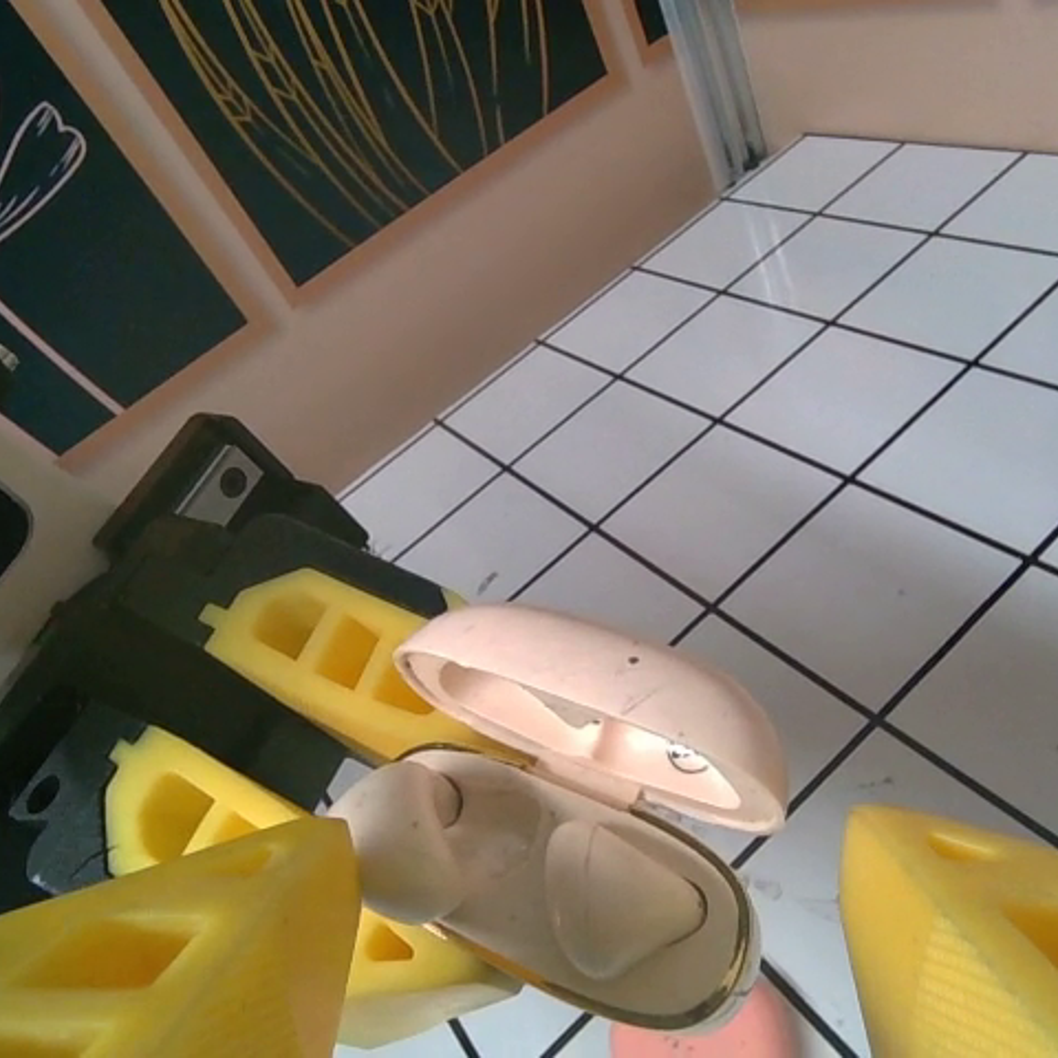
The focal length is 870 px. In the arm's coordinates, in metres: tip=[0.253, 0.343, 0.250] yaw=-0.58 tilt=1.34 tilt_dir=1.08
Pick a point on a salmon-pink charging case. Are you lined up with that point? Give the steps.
Salmon-pink charging case: at (543, 858)
Spot straight below the gripper: (616, 889)
Error right in the image ~ -0.009 m
Error up in the image ~ 0.005 m
Image right, in the arm's axes = (cos(yaw), sin(yaw)) = (cos(-0.58), sin(-0.58)) = (0.836, -0.548)
Image up, in the arm's axes = (-sin(yaw), cos(yaw)) = (0.548, 0.836)
Move = error right * image right + error up * image up = -0.009 * (0.836, -0.548) + 0.005 * (0.548, 0.836) = (-0.005, 0.009) m
Target = tip + move = (0.253, 0.343) + (-0.005, 0.009) = (0.248, 0.352) m
Distance to move = sqrt((-0.005)**2 + 0.009**2) = 0.010 m
Lined up (within 0.02 m)? 0.010 < 0.02, so yes
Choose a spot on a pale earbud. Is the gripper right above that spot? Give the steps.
Pale earbud: at (402, 810)
Spot straight below the gripper: (616, 889)
Error right in the image ~ -0.020 m
Error up in the image ~ 0.006 m
Image right, in the arm's axes = (cos(yaw), sin(yaw)) = (cos(-0.58), sin(-0.58)) = (0.836, -0.548)
Image up, in the arm's axes = (-sin(yaw), cos(yaw)) = (0.548, 0.836)
Move = error right * image right + error up * image up = -0.020 * (0.836, -0.548) + 0.006 * (0.548, 0.836) = (-0.013, 0.016) m
Target = tip + move = (0.253, 0.343) + (-0.013, 0.016) = (0.240, 0.359) m
Distance to move = sqrt((-0.013)**2 + 0.016**2) = 0.021 m
Lined up (within 0.02 m)? 0.021 >= 0.02, so no
